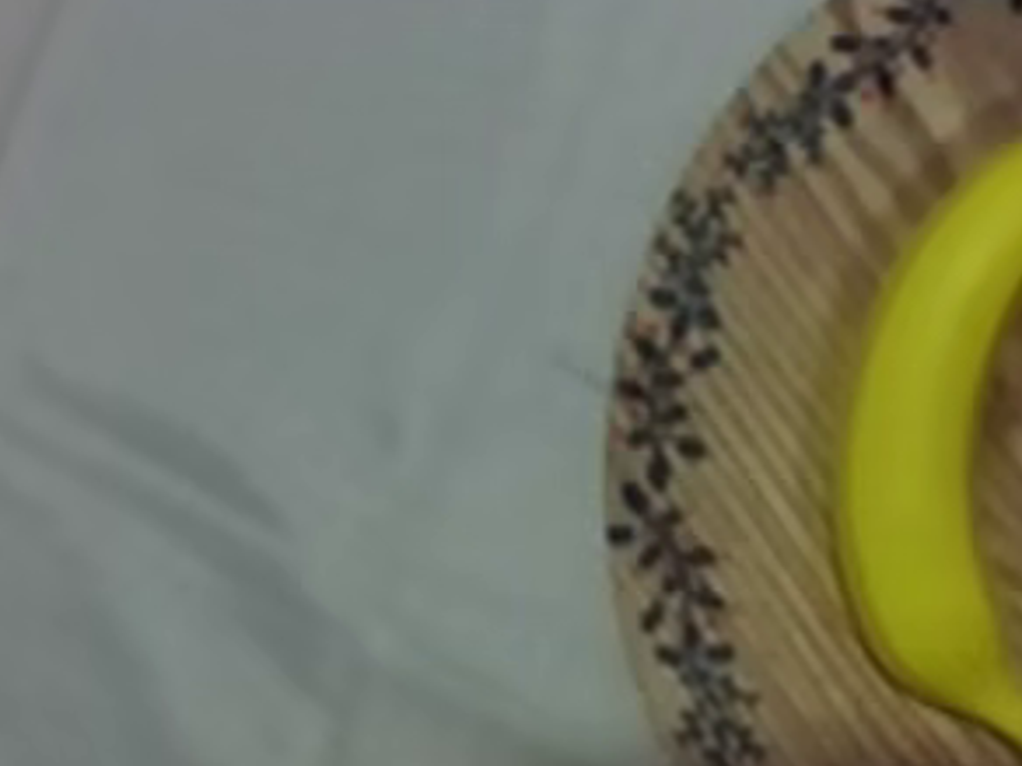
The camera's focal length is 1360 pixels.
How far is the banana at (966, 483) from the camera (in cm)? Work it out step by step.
Real size ~ 14.6 cm
Endpoints: (937, 708), (1012, 139)
Apparent size = sqrt((1012 - 937)**2 + (708 - 139)**2) = 574 px
Depth = focal length * real size / apparent size = 1360 * 14.6 / 574 = 34.6 cm
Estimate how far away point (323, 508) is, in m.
0.414
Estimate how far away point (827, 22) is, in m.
0.351
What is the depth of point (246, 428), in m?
0.424
